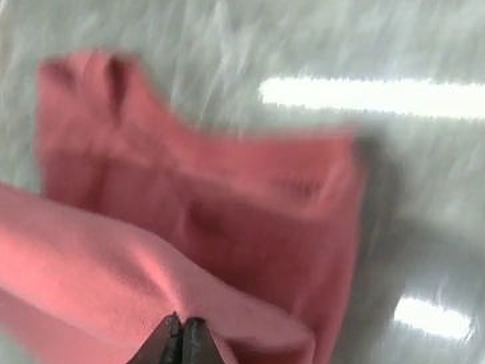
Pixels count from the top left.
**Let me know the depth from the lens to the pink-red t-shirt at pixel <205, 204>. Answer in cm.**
27.9 centimetres

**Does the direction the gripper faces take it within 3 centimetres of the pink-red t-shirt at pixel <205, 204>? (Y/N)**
N

